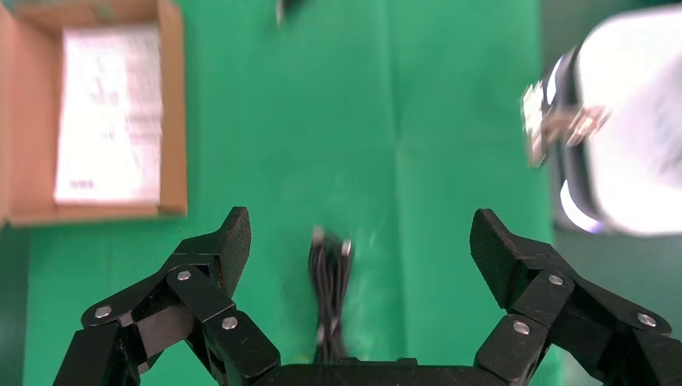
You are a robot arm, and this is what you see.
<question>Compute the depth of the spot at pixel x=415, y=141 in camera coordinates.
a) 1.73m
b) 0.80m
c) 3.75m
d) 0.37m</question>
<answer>d</answer>
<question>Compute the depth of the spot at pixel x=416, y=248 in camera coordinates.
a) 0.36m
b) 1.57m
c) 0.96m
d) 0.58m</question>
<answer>a</answer>
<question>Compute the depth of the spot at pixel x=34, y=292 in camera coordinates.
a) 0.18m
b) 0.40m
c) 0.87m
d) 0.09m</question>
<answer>b</answer>
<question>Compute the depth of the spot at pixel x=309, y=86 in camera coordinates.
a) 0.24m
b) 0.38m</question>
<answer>b</answer>
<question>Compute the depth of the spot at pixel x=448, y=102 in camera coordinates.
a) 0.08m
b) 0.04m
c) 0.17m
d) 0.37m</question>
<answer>d</answer>
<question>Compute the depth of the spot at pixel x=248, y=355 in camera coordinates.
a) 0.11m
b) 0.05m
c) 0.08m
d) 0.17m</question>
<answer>c</answer>
